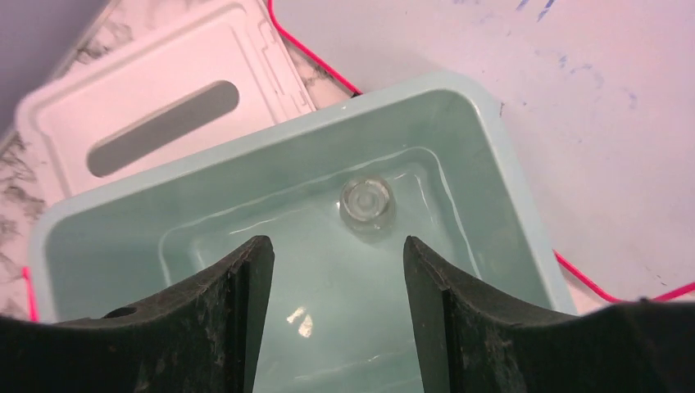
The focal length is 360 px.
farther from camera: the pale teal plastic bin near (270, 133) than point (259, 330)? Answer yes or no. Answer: Yes
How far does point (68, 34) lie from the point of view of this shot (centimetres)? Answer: 40.4 centimetres
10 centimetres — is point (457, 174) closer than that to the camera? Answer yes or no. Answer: No
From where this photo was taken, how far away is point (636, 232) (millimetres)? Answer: 251 millimetres
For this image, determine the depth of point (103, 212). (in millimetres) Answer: 223 millimetres
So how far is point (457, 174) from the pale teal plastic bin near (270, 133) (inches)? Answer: 5.5 inches
